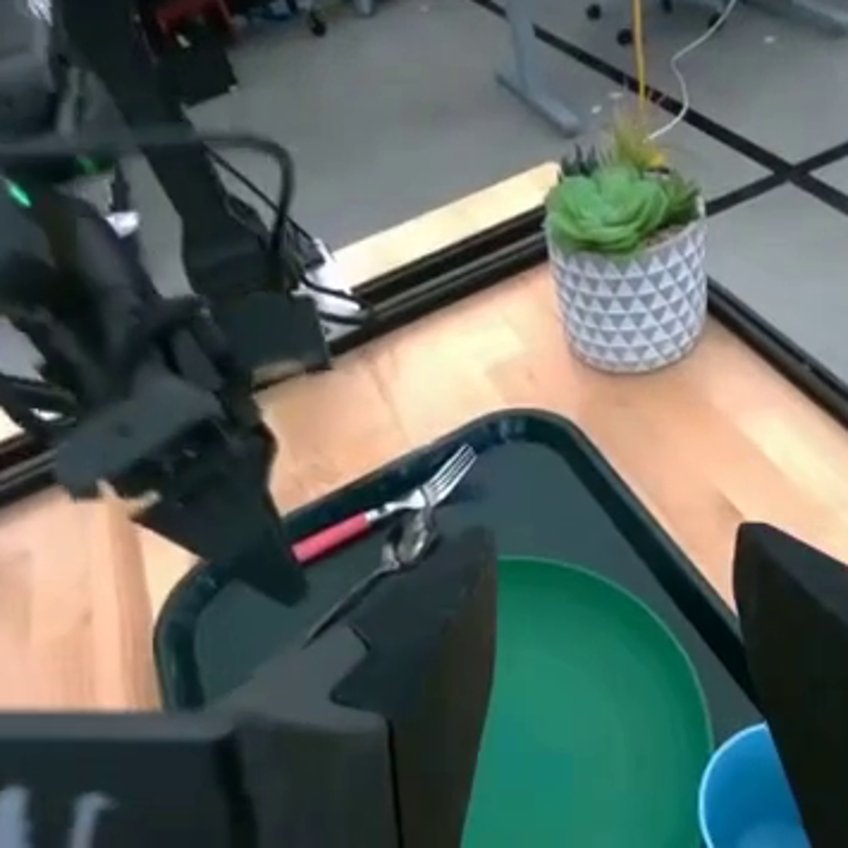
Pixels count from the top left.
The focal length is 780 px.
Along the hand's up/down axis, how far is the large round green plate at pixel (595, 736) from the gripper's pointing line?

down by 28.1 cm

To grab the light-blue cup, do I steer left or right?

right

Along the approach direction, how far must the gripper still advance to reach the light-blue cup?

19.8 cm

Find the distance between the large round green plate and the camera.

45.9 cm

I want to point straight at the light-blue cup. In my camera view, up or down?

down

